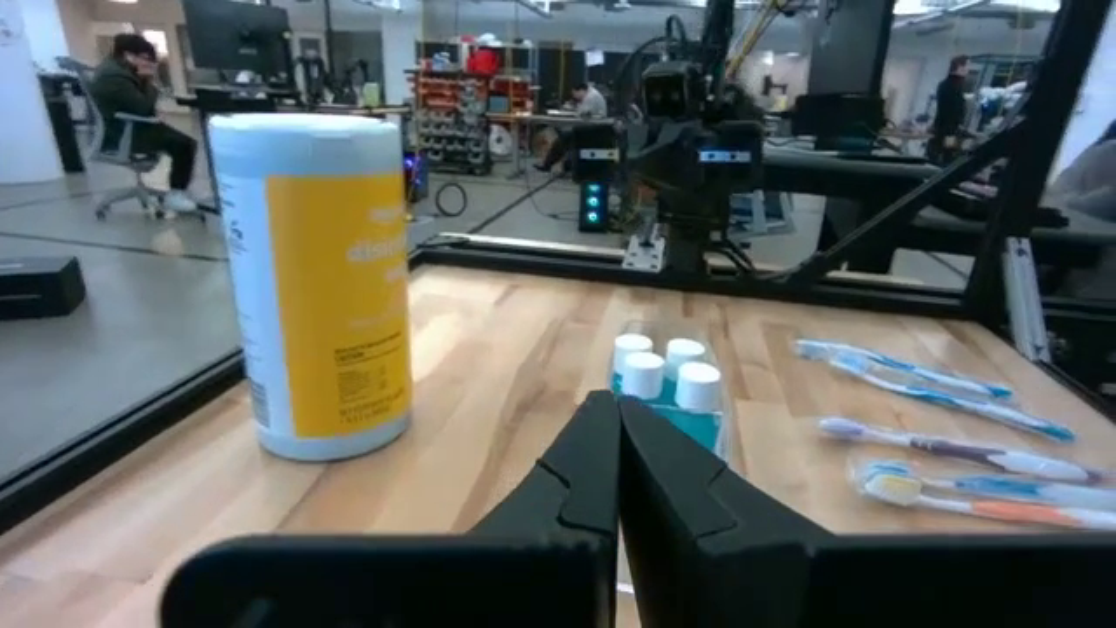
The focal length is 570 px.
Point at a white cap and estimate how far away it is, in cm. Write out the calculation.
Location: (700, 375)
Edge pixels: (697, 363), (697, 410)
Span in the image = 410 - 363 = 47 px
Actual span ≈ 2.7 cm
Distance = focal length * actual span / span in the image = 570 * 2.7 / 47 = 32.7 cm
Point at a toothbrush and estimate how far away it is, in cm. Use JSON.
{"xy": [1013, 461], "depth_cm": 41.0}
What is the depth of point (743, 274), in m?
0.761
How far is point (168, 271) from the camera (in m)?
3.306
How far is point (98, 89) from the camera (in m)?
3.530
